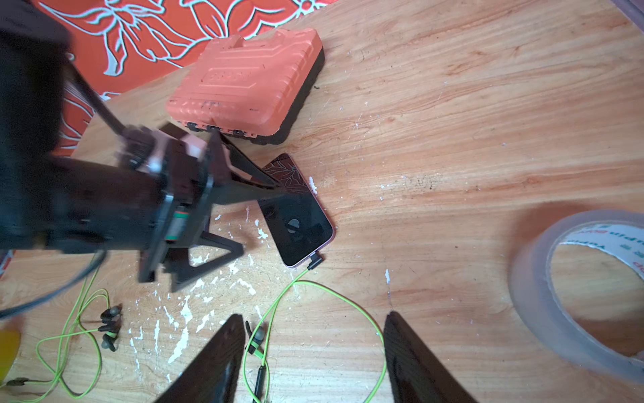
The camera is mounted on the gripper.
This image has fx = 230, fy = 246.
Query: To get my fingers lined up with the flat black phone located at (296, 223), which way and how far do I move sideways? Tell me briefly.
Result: 2.5 centimeters left, more or less.
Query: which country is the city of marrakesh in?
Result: marrakesh is in morocco.
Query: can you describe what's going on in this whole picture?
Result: a wooden surface has a few things spread out on it, including a dark phone-like device with a thin green cord, a reddish-orange hard case and a roll of tape. a black robotic gripper reaches in from the left, and blurry dark fingers show along the bottom edge. there's also a patterned orange cloth in the top left.
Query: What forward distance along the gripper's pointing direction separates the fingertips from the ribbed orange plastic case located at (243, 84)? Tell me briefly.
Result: About 33.3 centimeters.
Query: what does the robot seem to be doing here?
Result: it looks like a black gripper is reaching for the dark device with the green cord plugged into it.
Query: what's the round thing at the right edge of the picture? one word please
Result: tape
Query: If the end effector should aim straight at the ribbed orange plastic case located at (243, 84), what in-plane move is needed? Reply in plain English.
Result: 11.8 centimeters left and 7.7 centimeters up to line up with the ribbed orange plastic case located at (243, 84).
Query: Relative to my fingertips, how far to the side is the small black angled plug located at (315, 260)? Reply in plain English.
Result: Roughly 0.2 centimeters left for the small black angled plug located at (315, 260).
